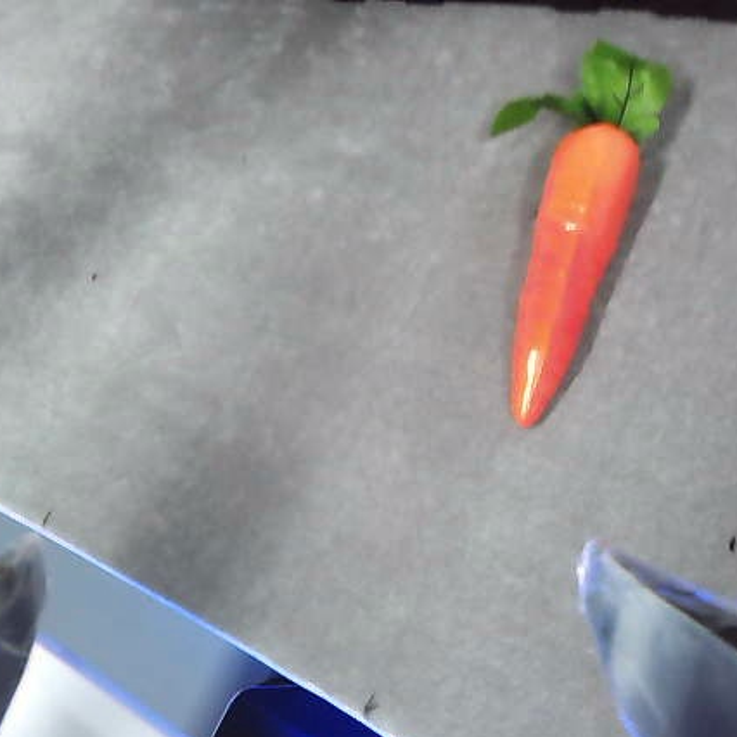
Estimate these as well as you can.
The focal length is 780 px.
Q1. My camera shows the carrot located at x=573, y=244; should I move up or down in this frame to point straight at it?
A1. up

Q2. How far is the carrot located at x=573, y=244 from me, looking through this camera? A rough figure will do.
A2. approximately 14 inches

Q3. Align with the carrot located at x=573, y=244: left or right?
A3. right

